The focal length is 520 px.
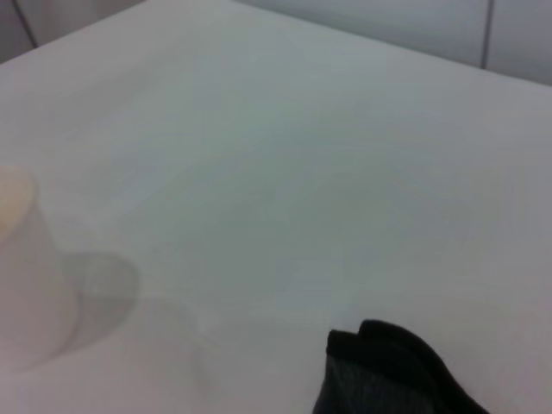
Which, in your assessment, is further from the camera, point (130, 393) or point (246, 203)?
point (246, 203)

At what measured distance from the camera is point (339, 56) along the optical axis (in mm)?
469

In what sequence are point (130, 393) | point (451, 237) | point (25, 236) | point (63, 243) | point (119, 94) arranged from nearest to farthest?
1. point (25, 236)
2. point (130, 393)
3. point (451, 237)
4. point (63, 243)
5. point (119, 94)

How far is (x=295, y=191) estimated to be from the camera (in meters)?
0.338

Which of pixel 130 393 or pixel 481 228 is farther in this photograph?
pixel 481 228

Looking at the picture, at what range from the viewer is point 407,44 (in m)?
0.469

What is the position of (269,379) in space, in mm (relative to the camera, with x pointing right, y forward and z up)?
(-6, 241, -78)

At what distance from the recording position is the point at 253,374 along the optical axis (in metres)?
0.244

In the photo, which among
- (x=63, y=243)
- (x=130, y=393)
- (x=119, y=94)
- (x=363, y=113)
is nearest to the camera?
(x=130, y=393)

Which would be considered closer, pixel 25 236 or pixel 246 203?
pixel 25 236

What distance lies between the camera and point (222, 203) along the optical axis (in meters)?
0.340

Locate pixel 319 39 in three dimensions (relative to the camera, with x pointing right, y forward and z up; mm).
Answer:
(36, 501, 162)

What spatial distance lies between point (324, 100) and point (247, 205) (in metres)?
0.131

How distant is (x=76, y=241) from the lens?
33.4 cm

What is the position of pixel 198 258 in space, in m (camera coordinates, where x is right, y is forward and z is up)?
(-0.049, 0.306, -0.029)

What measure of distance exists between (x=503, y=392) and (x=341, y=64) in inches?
12.38

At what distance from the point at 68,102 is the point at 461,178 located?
0.353 m

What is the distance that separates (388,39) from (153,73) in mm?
222

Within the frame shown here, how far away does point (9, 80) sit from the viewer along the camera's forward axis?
0.537 m

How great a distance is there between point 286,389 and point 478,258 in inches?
4.79

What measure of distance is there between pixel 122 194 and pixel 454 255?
0.729 feet

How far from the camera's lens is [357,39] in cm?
48.9

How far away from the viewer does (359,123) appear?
1.266 ft
